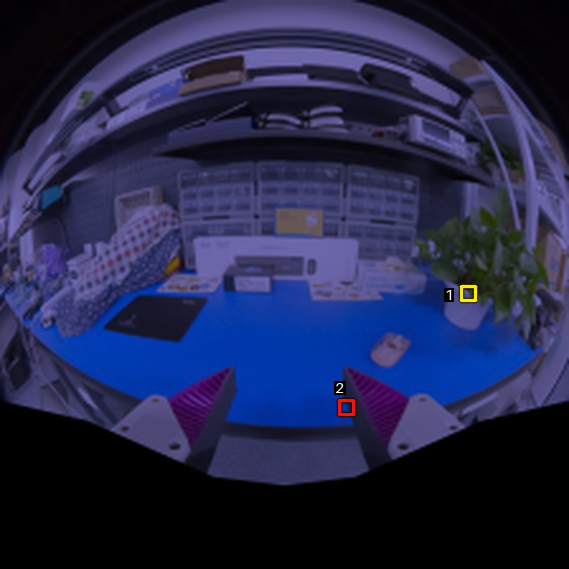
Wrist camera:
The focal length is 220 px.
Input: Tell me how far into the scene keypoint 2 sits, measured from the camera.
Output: The depth is 28.2 centimetres.
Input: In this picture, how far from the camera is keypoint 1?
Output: It's 37.7 centimetres away.
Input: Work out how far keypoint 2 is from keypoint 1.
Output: ~38.1 centimetres
